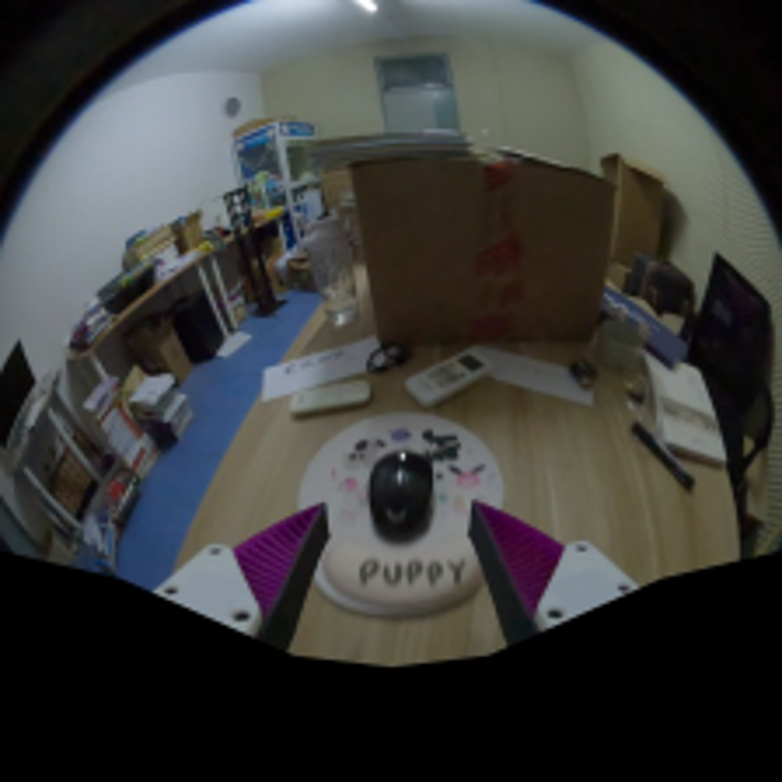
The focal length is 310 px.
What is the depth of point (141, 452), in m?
1.25
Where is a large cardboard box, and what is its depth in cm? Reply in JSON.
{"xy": [455, 249], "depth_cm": 40.7}
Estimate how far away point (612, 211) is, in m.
0.32
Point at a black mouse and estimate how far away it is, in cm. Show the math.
Position in the image: (399, 483)
Endpoints: (371, 495), (431, 495)
Size in the image = 431 - 371 = 60 px
Real size: about 5.8 cm
Distance from the camera = focal length * real size / size in the image = 310 * 5.8 / 60 = 30.0 cm
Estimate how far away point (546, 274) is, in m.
0.42
